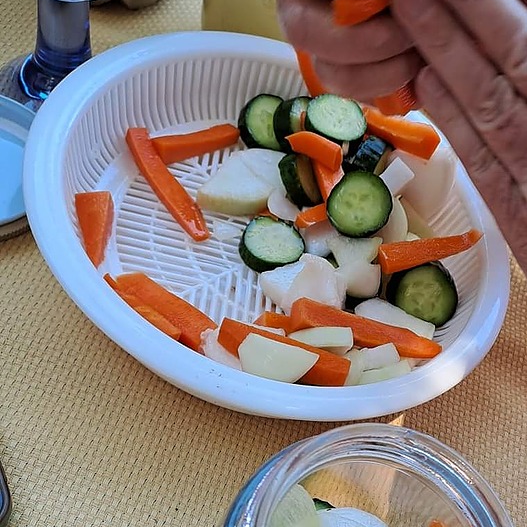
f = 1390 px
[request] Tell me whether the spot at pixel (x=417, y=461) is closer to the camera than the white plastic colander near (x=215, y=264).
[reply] Yes
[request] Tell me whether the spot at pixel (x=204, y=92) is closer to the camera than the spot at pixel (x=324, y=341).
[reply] No
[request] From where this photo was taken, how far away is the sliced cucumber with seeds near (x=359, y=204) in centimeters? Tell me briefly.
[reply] Somewhere near 66.4 centimetres.
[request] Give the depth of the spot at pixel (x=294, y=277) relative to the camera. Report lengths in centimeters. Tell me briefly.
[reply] The depth is 63.7 centimetres.
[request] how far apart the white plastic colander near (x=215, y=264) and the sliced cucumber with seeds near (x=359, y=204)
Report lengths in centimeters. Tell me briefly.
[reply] Approximately 7.5 centimetres.
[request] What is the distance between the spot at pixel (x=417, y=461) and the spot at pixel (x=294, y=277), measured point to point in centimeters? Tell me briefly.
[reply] About 17.0 centimetres, straight-line.
